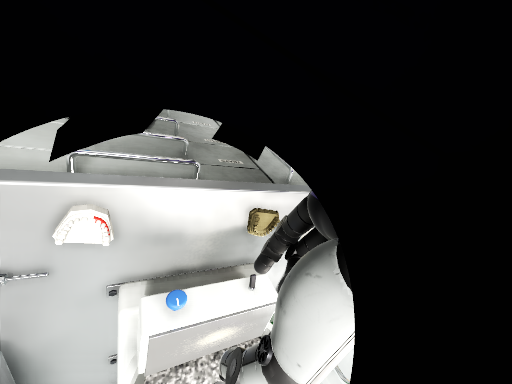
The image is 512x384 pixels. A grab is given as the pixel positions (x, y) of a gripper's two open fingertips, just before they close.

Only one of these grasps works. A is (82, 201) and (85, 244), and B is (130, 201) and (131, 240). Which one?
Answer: A

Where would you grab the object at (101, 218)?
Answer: [[46, 221], [122, 229]]

